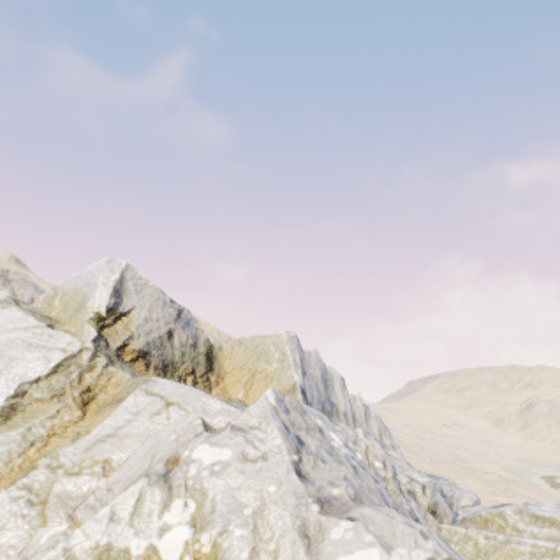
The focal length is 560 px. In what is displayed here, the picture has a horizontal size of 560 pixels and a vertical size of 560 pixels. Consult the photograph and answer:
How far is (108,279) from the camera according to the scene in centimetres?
1797

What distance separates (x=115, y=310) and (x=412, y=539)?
12.5 metres

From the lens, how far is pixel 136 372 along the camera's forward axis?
55.3 feet

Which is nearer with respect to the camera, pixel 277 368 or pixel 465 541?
pixel 465 541

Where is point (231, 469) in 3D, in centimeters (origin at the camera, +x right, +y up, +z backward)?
(-78, -307, -861)

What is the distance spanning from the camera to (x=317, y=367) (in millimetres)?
21645

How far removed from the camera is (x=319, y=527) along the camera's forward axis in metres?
7.22

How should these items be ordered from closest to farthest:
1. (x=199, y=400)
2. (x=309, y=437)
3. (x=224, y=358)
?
(x=309, y=437), (x=199, y=400), (x=224, y=358)

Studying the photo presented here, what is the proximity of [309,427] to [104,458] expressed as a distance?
17.5ft

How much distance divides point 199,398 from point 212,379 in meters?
5.60

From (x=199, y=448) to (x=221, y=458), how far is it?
1.61ft

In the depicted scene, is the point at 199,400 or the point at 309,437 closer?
the point at 309,437

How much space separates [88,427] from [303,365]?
8.29 metres

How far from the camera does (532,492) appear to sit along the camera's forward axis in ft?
190

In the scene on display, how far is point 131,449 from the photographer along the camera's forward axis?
1325 cm

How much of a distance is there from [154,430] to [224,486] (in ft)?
19.5

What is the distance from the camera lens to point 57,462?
42.9 feet

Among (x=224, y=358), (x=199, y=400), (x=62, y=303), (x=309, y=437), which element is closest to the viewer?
(x=309, y=437)

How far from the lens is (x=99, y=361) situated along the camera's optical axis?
16.0 metres

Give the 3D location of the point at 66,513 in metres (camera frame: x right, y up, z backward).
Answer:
(-4.89, -5.36, -12.10)

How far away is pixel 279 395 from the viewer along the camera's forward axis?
35.8 ft

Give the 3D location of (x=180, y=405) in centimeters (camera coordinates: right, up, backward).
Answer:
(-257, -334, -1420)
